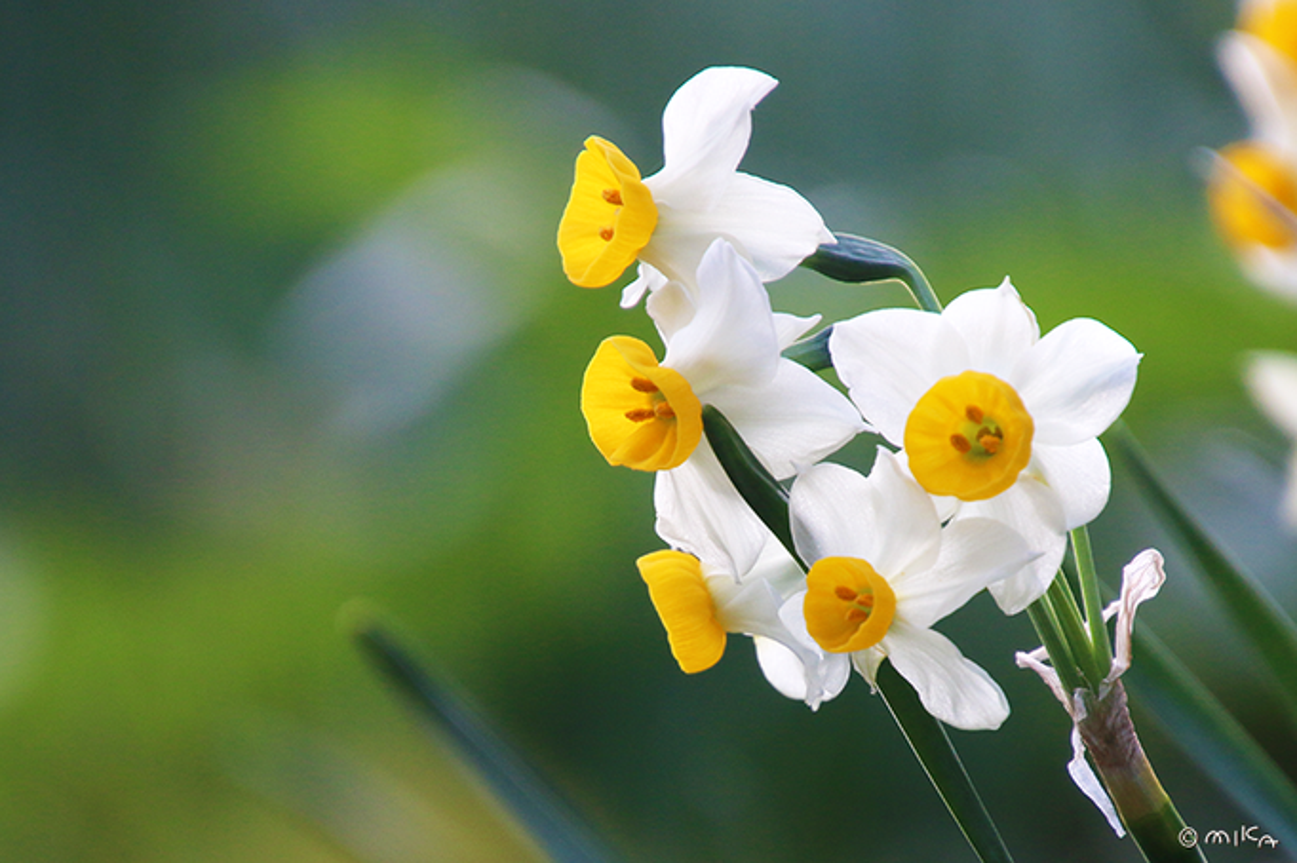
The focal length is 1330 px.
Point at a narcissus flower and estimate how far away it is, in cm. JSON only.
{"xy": [727, 381], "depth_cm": 14.6}
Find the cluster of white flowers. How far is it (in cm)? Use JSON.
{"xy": [902, 383], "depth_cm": 14.2}
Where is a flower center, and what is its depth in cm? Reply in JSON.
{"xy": [605, 215], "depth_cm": 16.4}
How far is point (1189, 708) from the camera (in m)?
0.186
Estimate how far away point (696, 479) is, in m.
0.153
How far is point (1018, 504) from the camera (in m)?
0.142
